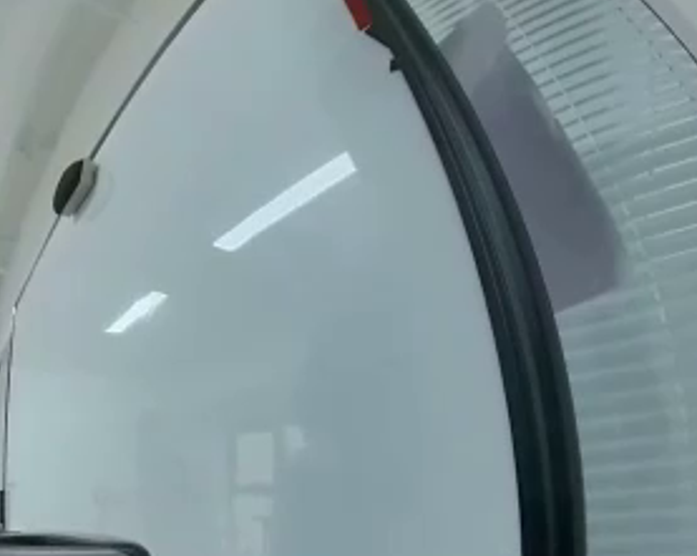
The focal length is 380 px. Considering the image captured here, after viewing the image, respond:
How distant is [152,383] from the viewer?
0.981ft

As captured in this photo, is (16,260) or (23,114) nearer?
(23,114)

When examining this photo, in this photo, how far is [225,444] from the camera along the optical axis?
0.23 meters

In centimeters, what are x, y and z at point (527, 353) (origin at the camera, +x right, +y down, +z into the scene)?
(6.6, 2.4, 14.0)

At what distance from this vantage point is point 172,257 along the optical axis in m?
0.33

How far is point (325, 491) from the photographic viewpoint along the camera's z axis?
0.17m

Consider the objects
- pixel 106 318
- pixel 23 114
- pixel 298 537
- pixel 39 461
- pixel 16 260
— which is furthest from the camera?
pixel 16 260

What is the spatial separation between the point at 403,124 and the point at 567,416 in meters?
0.15

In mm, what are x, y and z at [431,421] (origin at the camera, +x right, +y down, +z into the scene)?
(37, 58, 159)

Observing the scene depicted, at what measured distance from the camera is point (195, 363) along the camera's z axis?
0.27 metres

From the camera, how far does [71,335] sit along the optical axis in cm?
47.0

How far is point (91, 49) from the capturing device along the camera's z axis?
1881 millimetres

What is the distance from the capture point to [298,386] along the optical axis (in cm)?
20.6

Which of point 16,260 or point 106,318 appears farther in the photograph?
point 16,260

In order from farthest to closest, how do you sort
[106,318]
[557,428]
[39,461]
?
[39,461] > [106,318] > [557,428]

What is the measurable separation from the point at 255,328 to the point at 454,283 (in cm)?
12.7

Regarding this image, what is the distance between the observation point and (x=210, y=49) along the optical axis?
38.4cm

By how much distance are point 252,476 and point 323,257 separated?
0.14m

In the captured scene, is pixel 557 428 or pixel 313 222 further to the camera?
pixel 313 222

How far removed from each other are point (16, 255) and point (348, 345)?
4.26 m

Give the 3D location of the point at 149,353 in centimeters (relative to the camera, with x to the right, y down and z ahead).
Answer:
(-18.2, 6.4, 31.4)

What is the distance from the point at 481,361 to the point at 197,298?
0.22 metres

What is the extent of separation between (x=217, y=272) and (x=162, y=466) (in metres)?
0.17
